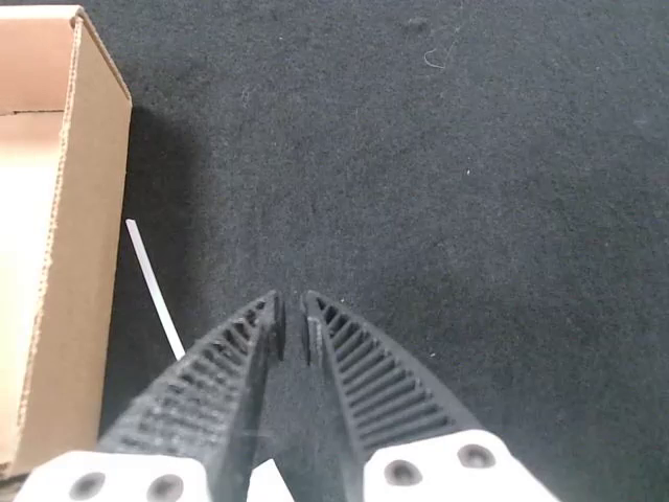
the white dip tube near column 155, row 289 camera range: 18.3 centimetres
the surface at column 100, row 129 camera depth: 17.4 centimetres
distance the box wall near column 72, row 251 to the white dip tube near column 155, row 289: 4.0 centimetres
the surface at column 552, row 364 depth (from camera): 17.6 centimetres
viewer distance to the box wall near column 72, row 251: 14.8 centimetres
viewer distance to the surface at column 543, row 396: 17.2 centimetres
